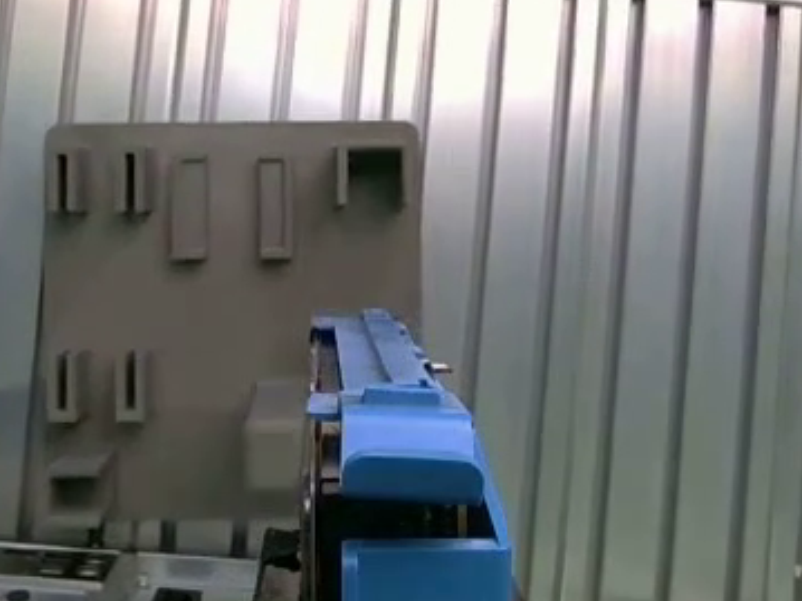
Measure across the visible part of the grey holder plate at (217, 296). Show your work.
Physical span ≈ 21.8 cm
Edge pixels: (222, 123), (222, 521)
Span in pixels = 521 − 123 = 398 px
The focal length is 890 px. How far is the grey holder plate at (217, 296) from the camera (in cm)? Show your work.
Depth = focal length × physical span ÷ span in pixels = 890 × 21.8 ÷ 398 = 48.7 cm
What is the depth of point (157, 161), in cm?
48.3
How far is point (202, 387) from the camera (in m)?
0.482
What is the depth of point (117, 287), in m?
0.484
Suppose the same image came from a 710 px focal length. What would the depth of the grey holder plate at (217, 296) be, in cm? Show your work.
Depth = focal length × physical span ÷ span in pixels = 710 × 21.8 ÷ 398 = 38.9 cm
